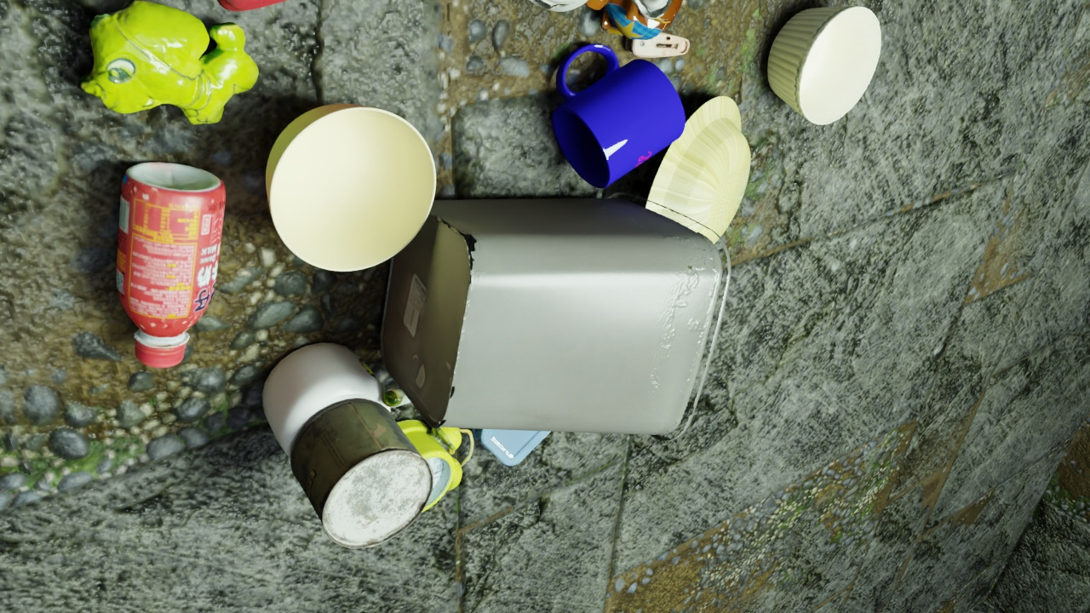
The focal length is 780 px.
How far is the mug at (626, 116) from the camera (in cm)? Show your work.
Edge pixels: (574, 50), (647, 160)
True size ≈ 11.3 cm
Size in the image = √((647 - 574)² + (160 - 50)²) = 132 px
Depth = focal length · true size / size in the image = 780 · 11.3 / 132 = 66.8 cm
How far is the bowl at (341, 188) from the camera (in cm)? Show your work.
Edge pixels: (265, 185), (437, 185)
True size ≈ 12.2 cm
Size in the image = 437 - 265 = 172 px
Depth = focal length · true size / size in the image = 780 · 12.2 / 172 = 55.3 cm
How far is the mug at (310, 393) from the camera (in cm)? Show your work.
Edge pixels: (270, 426), (375, 377)
True size ≈ 9.8 cm
Size in the image = √((375 - 270)² + (426 - 377)²) = 116 px
Depth = focal length · true size / size in the image = 780 · 9.8 / 116 = 65.9 cm
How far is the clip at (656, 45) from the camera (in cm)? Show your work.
Edge pixels: (630, 47), (690, 43)
True size ≈ 5.2 cm
Size in the image = √((690 - 630)² + (47 - 43)²) = 60 px
Depth = focal length · true size / size in the image = 780 · 5.2 / 60 = 67.6 cm
